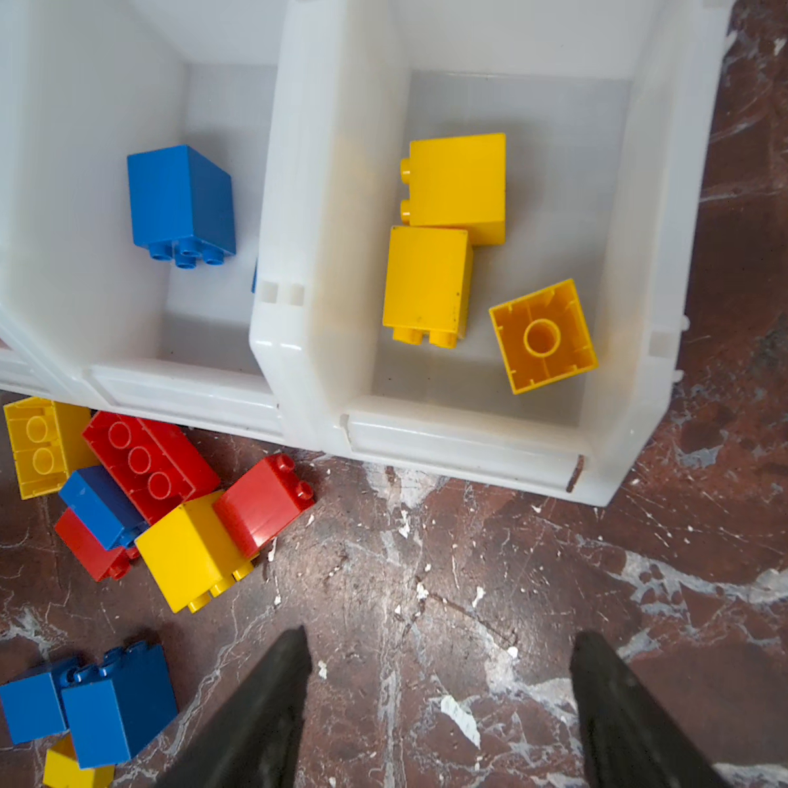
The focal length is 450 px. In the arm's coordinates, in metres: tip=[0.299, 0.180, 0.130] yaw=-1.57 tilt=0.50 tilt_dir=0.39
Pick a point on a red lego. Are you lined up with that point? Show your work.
Red lego: pixel (264, 502)
Going straight down, the gripper lands at: (482, 505)
Offset right in the picture ≈ -0.104 m
Offset up in the picture ≈ 0.001 m
Picture right, in the arm's axes = (cos(yaw), sin(yaw)) = (cos(-1.57), sin(-1.57)) = (0.001, -1.000)
Picture up, in the arm's axes = (-sin(yaw), cos(yaw)) = (1.000, 0.001)
Move = offset right * picture right + offset up * picture up = -0.104 * (0.001, -1.000) + 0.001 * (1.000, 0.001) = (0.001, 0.104) m
New position = tip + move = (0.299, 0.180) + (0.001, 0.104) = (0.300, 0.284) m
Length of the move = sqrt(0.001^2 + 0.104^2) = 0.104 m
Lined up (within 0.02 m)? 0.104 >= 0.02, so no
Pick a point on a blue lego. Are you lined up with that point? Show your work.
Blue lego: pixel (181, 187)
Going straight down, the gripper lands at: (482, 505)
Offset right in the picture ≈ -0.130 m
Offset up in the picture ≈ 0.137 m
Picture right, in the arm's axes = (cos(yaw), sin(yaw)) = (cos(-1.57), sin(-1.57)) = (0.001, -1.000)
Picture up, in the arm's axes = (-sin(yaw), cos(yaw)) = (1.000, 0.001)
Move = offset right * picture right + offset up * picture up = -0.130 * (0.001, -1.000) + 0.137 * (1.000, 0.001) = (0.137, 0.130) m
New position = tip + move = (0.299, 0.180) + (0.137, 0.130) = (0.436, 0.310) m
Length of the move = sqrt(0.137^2 + 0.130^2) = 0.189 m
Lined up (within 0.02 m)? 0.189 >= 0.02, so no
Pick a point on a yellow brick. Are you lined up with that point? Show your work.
Yellow brick: pixel (457, 168)
Going straight down, the gripper lands at: (482, 505)
Offset right in the picture ≈ -0.006 m
Offset up in the picture ≈ 0.134 m
Picture right, in the arm's axes = (cos(yaw), sin(yaw)) = (cos(-1.57), sin(-1.57)) = (0.001, -1.000)
Picture up, in the arm's axes = (-sin(yaw), cos(yaw)) = (1.000, 0.001)
Move = offset right * picture right + offset up * picture up = -0.006 * (0.001, -1.000) + 0.134 * (1.000, 0.001) = (0.134, 0.006) m
New position = tip + move = (0.299, 0.180) + (0.134, 0.006) = (0.433, 0.186) m
Length of the move = sqrt(0.134^2 + 0.006^2) = 0.134 m
Lined up (within 0.02 m)? 0.134 >= 0.02, so no
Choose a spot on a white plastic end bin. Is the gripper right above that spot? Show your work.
White plastic end bin: pixel (592, 80)
Going straight down, the gripper lands at: (482, 505)
Offset right in the picture ≈ 0.050 m
Offset up in the picture ≈ 0.180 m
Picture right, in the arm's axes = (cos(yaw), sin(yaw)) = (cos(-1.57), sin(-1.57)) = (0.001, -1.000)
Picture up, in the arm's axes = (-sin(yaw), cos(yaw)) = (1.000, 0.001)
Move = offset right * picture right + offset up * picture up = 0.050 * (0.001, -1.000) + 0.180 * (1.000, 0.001) = (0.180, -0.050) m
New position = tip + move = (0.299, 0.180) + (0.180, -0.050) = (0.479, 0.130) m
Length of the move = sqrt(0.180^2 + (-0.050)^2) = 0.187 m
Lined up (within 0.02 m)? 0.187 >= 0.02, so no
